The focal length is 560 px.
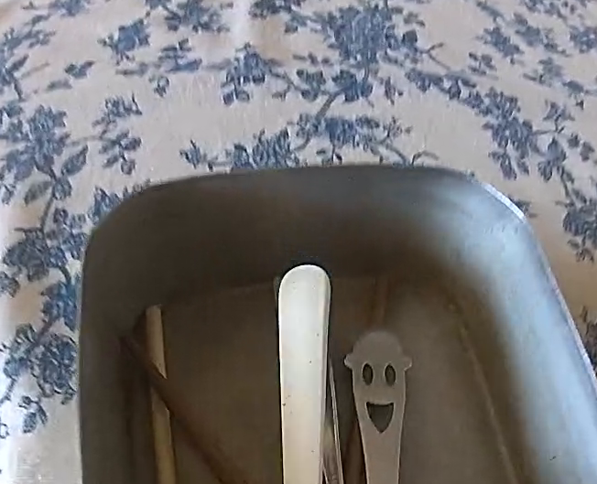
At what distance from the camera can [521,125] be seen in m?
0.284

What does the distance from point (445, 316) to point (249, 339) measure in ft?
0.226

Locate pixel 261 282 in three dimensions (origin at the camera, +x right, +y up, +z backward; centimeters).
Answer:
(-1.3, -1.4, -19.2)

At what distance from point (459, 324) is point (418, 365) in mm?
24

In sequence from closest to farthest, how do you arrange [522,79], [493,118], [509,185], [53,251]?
[53,251], [509,185], [493,118], [522,79]

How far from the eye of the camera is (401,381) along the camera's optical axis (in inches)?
6.63

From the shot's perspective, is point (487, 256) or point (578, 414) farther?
point (487, 256)

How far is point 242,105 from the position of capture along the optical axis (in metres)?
0.269

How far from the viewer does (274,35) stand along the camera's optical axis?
32.0cm

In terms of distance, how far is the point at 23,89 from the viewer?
0.918 ft

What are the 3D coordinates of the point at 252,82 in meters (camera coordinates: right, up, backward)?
(-0.023, 0.083, -0.282)

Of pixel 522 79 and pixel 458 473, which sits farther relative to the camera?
pixel 522 79

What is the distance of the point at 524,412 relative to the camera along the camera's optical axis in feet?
0.515

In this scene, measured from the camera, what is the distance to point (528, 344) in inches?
6.07

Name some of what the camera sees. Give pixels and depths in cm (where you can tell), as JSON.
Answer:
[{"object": "smiley-face handle", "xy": [378, 429], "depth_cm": 15.9}, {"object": "white plastic fork", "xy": [305, 411]}, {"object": "metal tray", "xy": [580, 374], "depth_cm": 12.7}]

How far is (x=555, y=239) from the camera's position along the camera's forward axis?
230 millimetres

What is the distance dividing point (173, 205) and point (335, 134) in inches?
4.78

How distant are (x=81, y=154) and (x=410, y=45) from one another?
0.656ft
